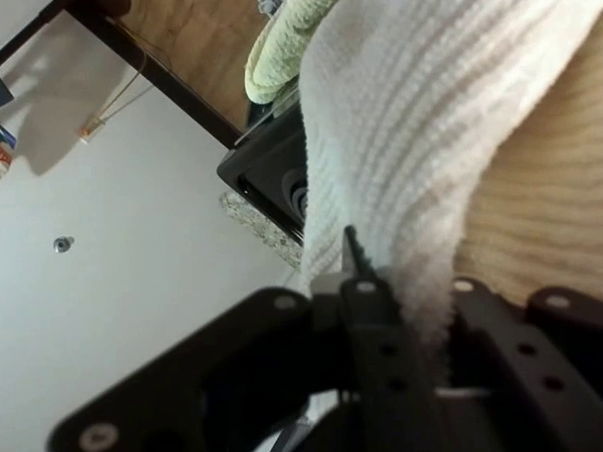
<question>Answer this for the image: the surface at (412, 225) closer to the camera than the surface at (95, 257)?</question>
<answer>Yes</answer>
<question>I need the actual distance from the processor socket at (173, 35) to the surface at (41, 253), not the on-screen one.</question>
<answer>I can't see the processor socket here.</answer>
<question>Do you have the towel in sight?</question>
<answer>Yes</answer>
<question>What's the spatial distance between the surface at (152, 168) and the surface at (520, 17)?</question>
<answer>They're about 2.50 metres apart.</answer>
